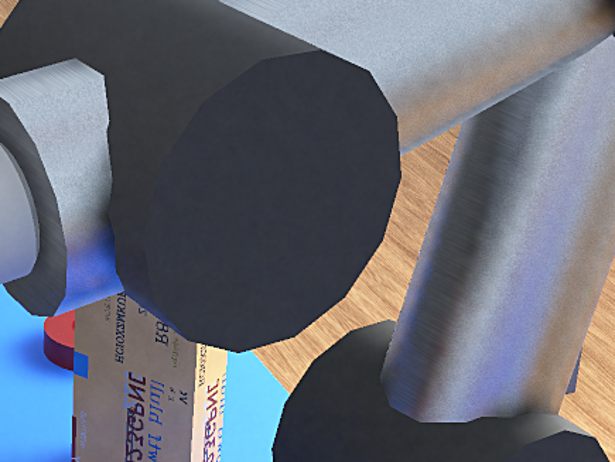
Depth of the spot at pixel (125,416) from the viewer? 1019 mm.
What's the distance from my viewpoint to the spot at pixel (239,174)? 541 mm.
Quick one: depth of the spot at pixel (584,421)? 2422 mm.
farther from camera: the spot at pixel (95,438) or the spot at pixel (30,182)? The spot at pixel (95,438).
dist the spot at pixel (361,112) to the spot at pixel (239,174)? 52 mm.
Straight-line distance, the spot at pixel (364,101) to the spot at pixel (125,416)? 500 mm.
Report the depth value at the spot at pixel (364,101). 564 mm.
